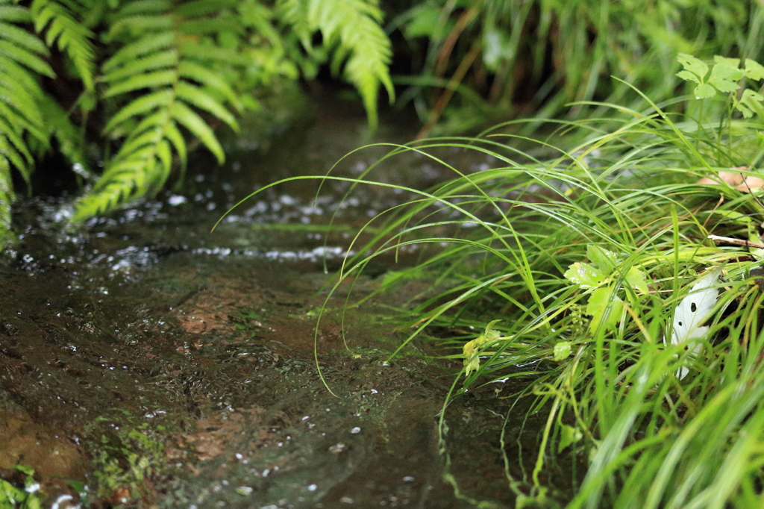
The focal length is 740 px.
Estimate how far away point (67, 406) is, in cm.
48.3
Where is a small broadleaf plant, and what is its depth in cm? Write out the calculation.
Location: (603, 285)
Endpoints: (595, 245), (612, 327)
Size in pixels = √((612 - 595)² + (327 - 245)²) = 84 px
Real size ≈ 5.5 cm
Depth = focal length · real size / size in pixels = 740 · 5.5 / 84 = 48.5 cm
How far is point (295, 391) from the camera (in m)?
0.515
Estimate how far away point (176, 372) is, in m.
0.525
